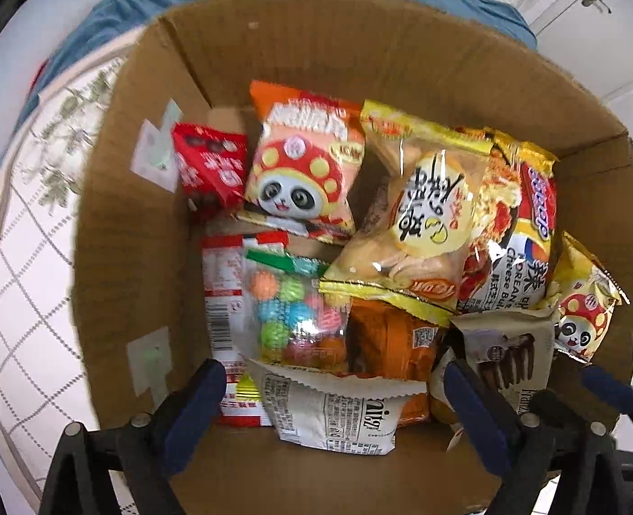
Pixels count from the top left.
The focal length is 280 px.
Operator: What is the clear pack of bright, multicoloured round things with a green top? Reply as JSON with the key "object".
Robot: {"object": "bag of colourful balls, possibly candy"}
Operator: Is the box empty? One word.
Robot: No
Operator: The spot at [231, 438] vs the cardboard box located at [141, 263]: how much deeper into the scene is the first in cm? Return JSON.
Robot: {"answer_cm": 2.8}
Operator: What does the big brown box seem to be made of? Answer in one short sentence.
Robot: It seems to be made of cardboard.
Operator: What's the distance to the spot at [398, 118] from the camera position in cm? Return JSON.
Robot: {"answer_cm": 14.3}
